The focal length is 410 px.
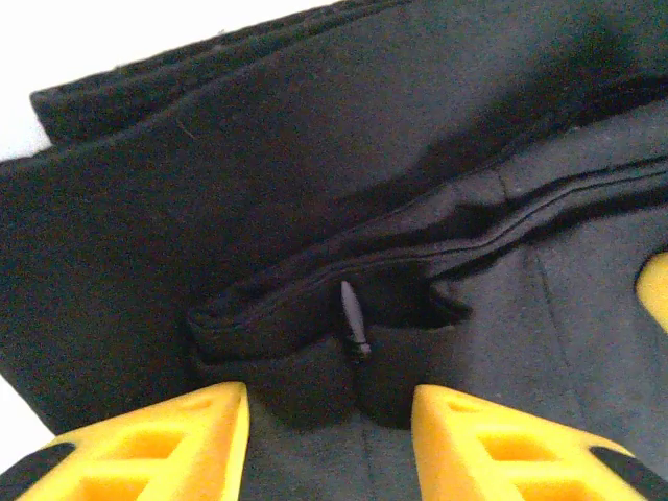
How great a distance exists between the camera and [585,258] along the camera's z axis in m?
0.10

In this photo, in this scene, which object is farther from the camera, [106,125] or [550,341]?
[550,341]

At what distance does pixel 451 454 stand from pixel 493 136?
0.07 meters

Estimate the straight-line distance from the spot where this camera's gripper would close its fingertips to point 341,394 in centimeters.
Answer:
0.3

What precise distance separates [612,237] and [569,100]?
1.34 inches

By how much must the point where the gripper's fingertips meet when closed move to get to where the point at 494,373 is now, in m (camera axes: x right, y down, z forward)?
(0.039, -0.006, 0.003)

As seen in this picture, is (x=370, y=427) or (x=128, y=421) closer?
(x=128, y=421)

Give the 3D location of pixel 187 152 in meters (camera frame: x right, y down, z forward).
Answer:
(-0.029, -0.021, 0.084)

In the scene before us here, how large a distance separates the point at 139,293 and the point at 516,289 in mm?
84

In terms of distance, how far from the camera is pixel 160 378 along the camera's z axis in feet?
0.31

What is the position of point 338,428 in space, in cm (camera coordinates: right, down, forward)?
(0.3, 4.2, 9.7)

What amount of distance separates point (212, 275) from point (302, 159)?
3.2 centimetres

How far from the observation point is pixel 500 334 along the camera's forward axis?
9.5 cm

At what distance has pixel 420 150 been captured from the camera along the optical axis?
9.3 centimetres

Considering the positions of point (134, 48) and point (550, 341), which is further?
point (550, 341)

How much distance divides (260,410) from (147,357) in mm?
28

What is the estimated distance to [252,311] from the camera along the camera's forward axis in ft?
0.28

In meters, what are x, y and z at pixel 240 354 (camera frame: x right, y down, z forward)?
(-0.019, 0.022, 0.088)

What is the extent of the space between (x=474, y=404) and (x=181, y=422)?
0.06 metres

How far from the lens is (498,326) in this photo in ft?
0.31

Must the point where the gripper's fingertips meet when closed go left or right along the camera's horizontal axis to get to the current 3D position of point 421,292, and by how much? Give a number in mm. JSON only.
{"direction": "right", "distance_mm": 20}

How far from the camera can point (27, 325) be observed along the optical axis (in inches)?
3.28

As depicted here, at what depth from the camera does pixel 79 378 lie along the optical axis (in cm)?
8.9

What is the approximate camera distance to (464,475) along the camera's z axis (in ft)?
0.21
